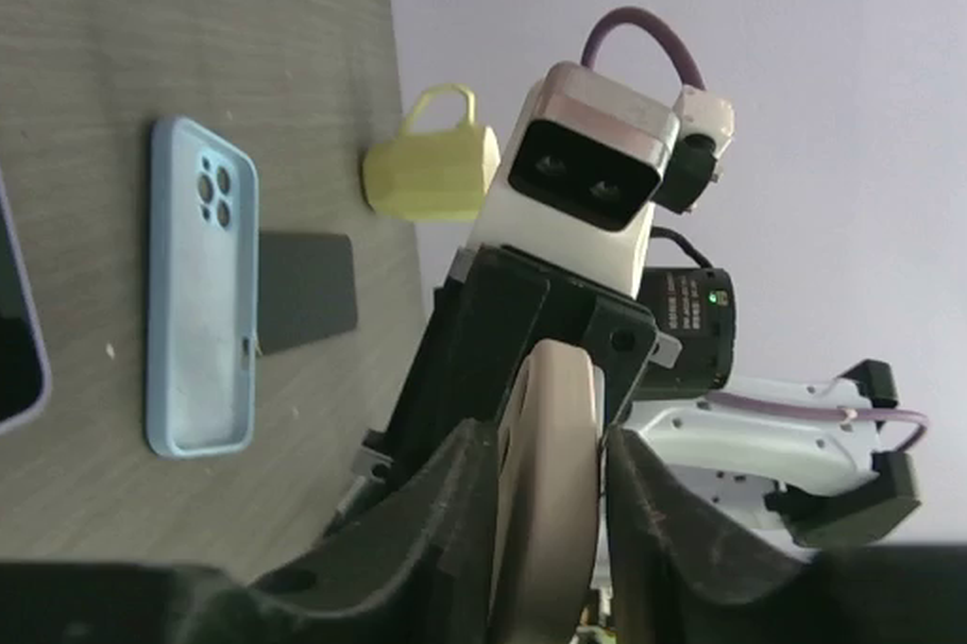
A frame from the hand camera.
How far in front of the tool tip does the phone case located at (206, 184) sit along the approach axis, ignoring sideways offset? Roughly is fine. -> 24 centimeters
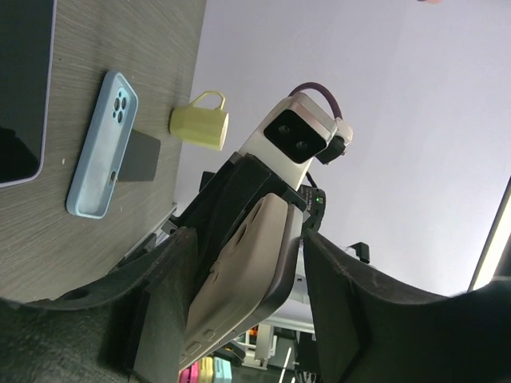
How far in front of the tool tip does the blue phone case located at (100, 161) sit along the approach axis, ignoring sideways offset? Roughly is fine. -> 18 centimeters
